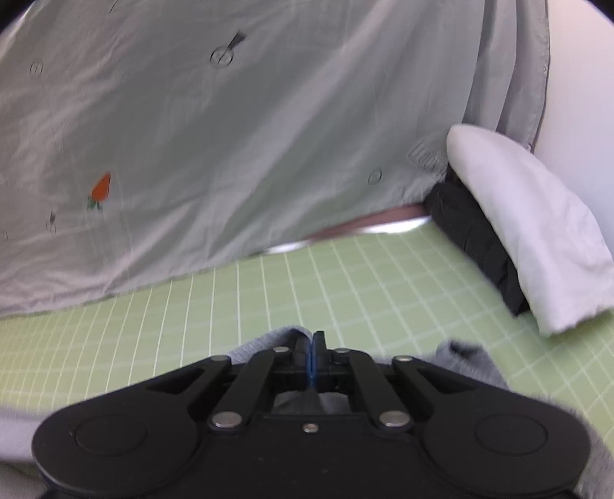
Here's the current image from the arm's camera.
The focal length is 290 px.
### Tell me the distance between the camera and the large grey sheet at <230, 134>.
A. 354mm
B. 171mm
A

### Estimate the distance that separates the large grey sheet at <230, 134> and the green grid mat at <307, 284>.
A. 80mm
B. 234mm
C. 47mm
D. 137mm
B

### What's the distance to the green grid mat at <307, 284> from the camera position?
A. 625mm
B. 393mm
B

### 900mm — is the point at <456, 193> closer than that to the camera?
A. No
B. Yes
B

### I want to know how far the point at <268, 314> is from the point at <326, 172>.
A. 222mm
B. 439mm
A

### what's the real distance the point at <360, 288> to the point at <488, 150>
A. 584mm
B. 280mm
B

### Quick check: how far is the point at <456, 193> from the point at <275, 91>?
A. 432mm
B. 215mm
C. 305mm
C

